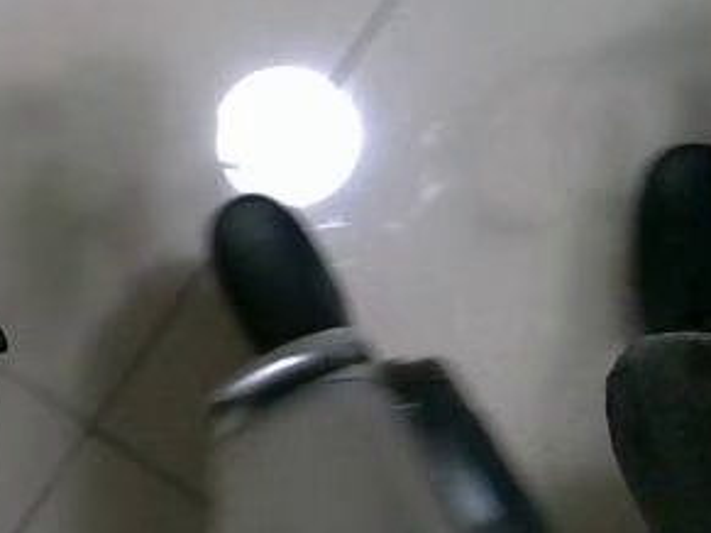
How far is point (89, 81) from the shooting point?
24.34 inches

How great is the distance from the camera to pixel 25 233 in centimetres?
62.7

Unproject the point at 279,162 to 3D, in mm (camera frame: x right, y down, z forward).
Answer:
(-51, -67, 645)

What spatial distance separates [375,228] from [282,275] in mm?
69

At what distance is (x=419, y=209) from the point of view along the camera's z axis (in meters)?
0.665

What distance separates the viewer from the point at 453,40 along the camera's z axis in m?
0.652

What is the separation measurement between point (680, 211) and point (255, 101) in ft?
0.945

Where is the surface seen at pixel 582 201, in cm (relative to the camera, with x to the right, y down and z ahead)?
(14.7, -4.2, 67.7)

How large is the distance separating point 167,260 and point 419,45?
21.4 centimetres

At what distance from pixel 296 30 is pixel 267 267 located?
6.07 inches

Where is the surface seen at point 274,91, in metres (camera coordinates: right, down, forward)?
(-0.053, -0.112, 0.638)

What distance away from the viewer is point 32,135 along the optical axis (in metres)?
0.617

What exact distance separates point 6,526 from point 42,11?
0.347 m

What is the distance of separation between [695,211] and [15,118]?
0.446m

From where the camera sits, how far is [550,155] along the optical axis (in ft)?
2.198

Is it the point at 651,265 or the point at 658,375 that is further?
the point at 651,265

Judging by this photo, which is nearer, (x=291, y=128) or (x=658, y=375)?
(x=658, y=375)

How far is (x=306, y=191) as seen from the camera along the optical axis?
25.68 inches

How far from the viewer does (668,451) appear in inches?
3.85

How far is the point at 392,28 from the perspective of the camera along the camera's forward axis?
64.6 cm
